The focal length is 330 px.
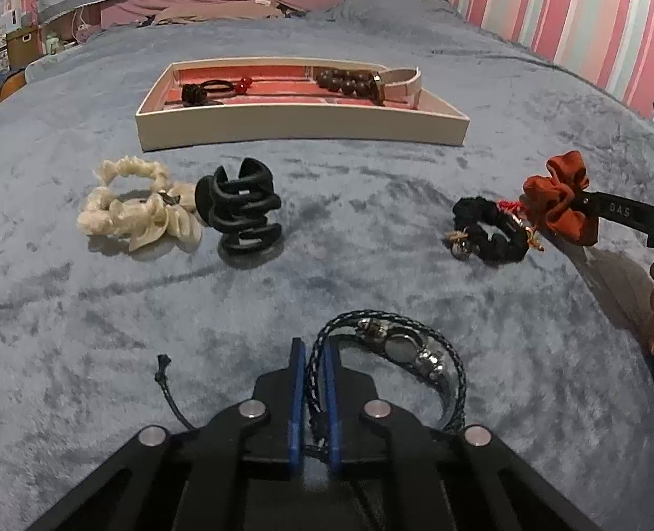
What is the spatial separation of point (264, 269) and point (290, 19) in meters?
1.546

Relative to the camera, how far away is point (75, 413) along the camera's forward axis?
0.095m

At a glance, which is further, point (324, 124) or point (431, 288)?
point (324, 124)

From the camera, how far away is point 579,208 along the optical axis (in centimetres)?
21.2

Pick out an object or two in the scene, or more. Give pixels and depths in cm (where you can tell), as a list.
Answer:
- cream scrunchie [132, 210]: 15.2 cm
- jewelry tray [301, 128]: 26.6 cm
- braided bracelet [399, 350]
- grey bed [365, 273]: 17.4 cm

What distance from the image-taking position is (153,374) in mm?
117

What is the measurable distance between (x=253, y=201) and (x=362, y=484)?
129 millimetres

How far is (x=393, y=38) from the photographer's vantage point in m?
0.958

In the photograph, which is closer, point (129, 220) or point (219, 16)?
point (129, 220)

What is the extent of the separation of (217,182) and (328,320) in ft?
0.274

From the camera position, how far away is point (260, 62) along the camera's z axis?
1.335ft

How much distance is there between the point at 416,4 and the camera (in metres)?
1.270

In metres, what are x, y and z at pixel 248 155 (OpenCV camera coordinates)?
(-0.061, -0.086, 0.241)

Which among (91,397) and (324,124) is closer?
(91,397)

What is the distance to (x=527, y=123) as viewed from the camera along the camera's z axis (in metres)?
0.439

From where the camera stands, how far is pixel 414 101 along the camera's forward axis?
1.275 feet

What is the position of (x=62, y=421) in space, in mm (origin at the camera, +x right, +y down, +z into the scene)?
(-109, 66, 90)

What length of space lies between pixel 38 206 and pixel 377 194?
0.863 feet
